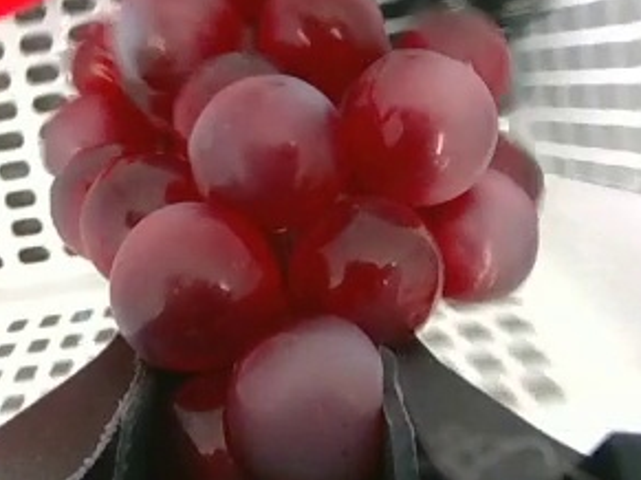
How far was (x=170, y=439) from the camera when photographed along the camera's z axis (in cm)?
10.0

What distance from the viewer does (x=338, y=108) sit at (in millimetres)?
117

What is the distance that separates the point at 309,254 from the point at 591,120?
138 millimetres

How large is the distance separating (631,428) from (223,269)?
4.86 inches

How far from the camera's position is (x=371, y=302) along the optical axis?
0.105 m

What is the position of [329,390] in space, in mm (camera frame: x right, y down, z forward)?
(1, 16, 95)

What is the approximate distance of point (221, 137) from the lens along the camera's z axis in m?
0.105

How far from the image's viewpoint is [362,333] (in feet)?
0.342

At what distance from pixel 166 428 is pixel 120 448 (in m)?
0.019

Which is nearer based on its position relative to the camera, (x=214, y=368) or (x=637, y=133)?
(x=214, y=368)

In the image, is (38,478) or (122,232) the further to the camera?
(122,232)

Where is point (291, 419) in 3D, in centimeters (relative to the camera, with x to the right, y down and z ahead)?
(-0.3, 1.9, 9.4)

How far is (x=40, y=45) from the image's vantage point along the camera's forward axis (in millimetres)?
273

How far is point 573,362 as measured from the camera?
198 millimetres

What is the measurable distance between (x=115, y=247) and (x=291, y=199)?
0.030m

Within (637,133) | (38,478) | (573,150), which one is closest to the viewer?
(38,478)

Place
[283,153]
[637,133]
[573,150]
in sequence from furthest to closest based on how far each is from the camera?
[573,150] → [637,133] → [283,153]

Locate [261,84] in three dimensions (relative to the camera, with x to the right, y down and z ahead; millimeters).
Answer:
(-7, -19, 107)

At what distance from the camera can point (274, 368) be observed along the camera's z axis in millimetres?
96

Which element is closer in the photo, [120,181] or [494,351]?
[120,181]

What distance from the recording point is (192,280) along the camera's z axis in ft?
0.322

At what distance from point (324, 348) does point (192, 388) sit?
0.064 ft

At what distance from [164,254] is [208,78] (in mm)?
32
